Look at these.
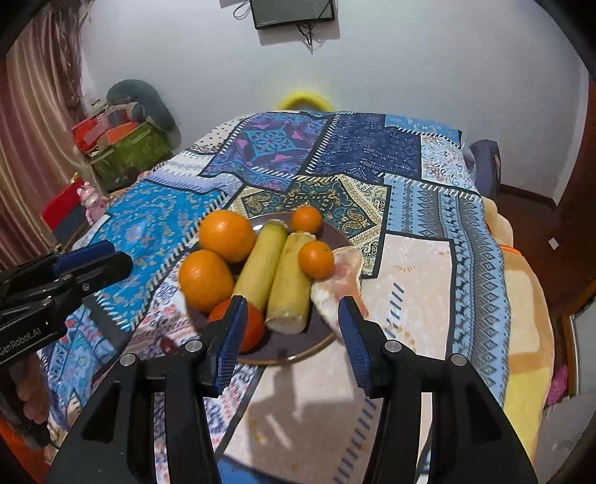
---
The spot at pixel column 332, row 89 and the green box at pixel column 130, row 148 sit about 123.7cm from each other.
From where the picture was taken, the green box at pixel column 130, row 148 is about 108.1cm away.
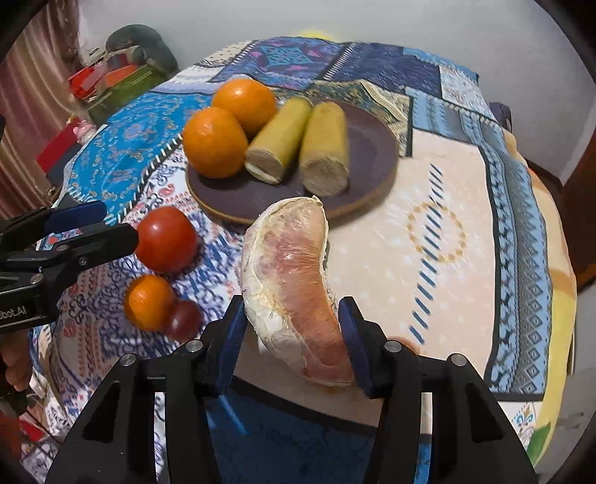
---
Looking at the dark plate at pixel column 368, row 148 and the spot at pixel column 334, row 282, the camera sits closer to the spot at pixel column 334, row 282.
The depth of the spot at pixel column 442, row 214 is 15.8cm.
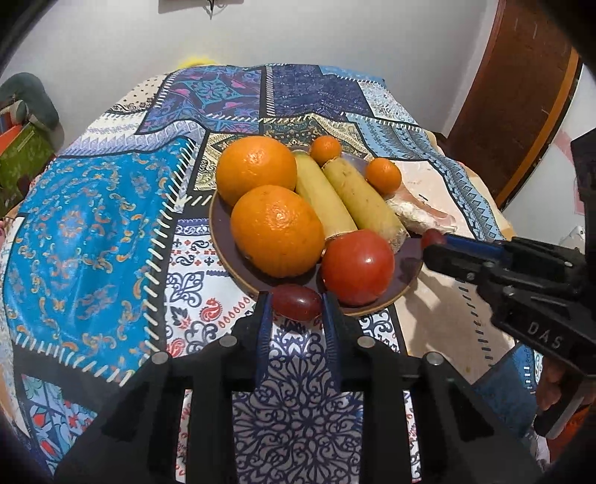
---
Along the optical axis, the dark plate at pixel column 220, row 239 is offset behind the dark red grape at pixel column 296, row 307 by 3.2cm.
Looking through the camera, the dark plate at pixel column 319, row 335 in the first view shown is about 19.0cm away.
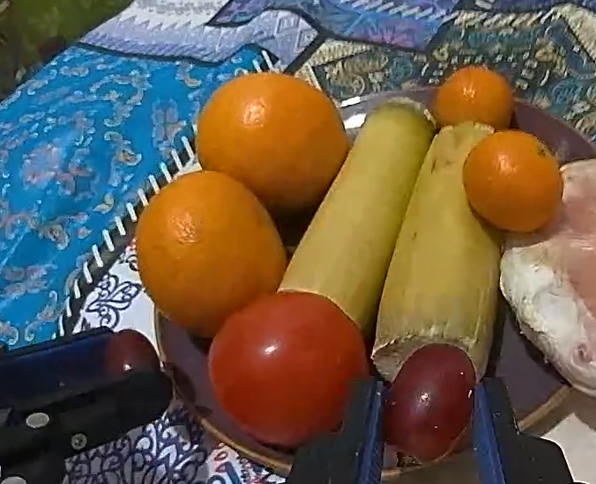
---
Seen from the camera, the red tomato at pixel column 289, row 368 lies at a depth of 15.0cm.
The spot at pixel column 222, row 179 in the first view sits 36.7cm from the camera.
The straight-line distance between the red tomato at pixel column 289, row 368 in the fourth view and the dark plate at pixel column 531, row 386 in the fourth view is 7.2cm.
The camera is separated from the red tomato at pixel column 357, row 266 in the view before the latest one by 13.0cm.
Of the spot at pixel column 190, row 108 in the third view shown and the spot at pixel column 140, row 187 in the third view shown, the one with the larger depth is the spot at pixel column 190, row 108 in the third view shown.
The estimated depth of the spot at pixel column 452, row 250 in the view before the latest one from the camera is 11.5cm.
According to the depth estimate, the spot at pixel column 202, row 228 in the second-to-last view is 17.9cm from the camera.
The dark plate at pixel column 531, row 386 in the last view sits 14.8cm from the camera.
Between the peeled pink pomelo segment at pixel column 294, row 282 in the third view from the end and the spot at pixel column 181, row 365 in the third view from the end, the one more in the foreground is the spot at pixel column 181, row 365 in the third view from the end.
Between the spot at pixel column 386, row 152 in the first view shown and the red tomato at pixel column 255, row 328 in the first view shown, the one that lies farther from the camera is the spot at pixel column 386, row 152 in the first view shown.
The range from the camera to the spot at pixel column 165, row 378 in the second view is 6.2cm.
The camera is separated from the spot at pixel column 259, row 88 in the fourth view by 21.8cm.
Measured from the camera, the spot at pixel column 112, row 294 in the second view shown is 14.5cm away.
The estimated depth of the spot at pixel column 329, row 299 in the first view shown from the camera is 19.0cm.
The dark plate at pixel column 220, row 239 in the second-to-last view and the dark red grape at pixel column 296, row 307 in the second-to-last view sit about 7.7cm from each other.
